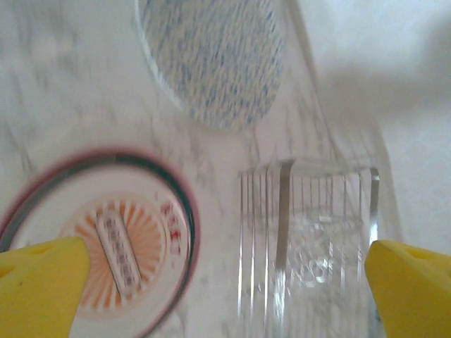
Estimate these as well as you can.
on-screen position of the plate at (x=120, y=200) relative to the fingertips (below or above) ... above
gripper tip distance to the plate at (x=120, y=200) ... 209 mm
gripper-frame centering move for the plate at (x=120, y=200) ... left 108 mm; down 92 mm
